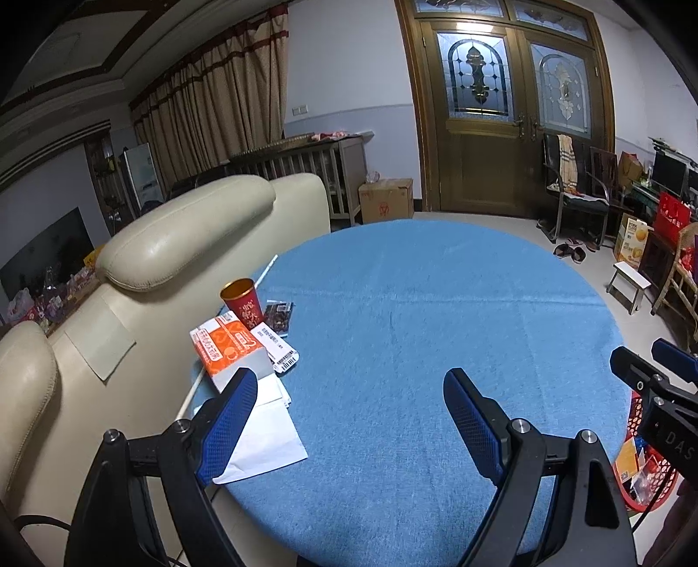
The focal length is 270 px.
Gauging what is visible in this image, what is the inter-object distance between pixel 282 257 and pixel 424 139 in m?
2.219

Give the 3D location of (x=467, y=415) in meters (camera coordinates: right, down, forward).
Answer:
(0.044, 0.043, 0.086)

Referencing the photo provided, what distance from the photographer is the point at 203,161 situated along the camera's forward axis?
9.219 ft

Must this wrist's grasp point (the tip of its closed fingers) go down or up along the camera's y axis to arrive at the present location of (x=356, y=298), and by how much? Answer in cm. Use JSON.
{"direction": "up", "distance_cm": 3.6}

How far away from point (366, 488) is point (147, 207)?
370.6 centimetres

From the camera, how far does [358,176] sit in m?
2.280

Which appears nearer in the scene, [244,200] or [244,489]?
[244,489]

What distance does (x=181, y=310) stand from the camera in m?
0.470

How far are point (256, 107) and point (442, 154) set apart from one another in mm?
2079

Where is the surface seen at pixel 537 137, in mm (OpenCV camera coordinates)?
(1834, -1571, 1740)

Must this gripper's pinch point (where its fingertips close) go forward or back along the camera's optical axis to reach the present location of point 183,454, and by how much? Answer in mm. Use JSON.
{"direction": "back", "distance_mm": 73}

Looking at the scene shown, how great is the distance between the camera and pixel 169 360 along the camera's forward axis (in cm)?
43.8

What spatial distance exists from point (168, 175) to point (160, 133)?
70.0 centimetres

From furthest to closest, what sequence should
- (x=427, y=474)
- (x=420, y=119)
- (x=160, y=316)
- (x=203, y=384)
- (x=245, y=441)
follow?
(x=420, y=119) → (x=160, y=316) → (x=203, y=384) → (x=245, y=441) → (x=427, y=474)

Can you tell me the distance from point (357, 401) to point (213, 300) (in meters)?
0.405

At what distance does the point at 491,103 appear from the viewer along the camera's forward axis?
1.744 m

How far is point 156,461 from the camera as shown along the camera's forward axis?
0.054 m

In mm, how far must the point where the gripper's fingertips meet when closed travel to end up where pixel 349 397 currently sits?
227

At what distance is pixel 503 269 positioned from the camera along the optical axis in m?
0.525

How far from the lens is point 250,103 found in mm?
2245

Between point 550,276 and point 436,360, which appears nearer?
point 436,360

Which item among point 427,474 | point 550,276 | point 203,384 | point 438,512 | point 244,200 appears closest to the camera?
point 438,512

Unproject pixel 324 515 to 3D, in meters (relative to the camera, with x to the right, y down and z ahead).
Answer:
(-0.024, 0.223, 0.209)

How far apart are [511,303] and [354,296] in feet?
0.997

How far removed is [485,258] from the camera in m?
0.569

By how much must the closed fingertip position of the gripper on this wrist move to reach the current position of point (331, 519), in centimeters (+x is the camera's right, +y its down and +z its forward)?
(-1.6, 19.0, 7.4)

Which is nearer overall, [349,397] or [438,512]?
[438,512]
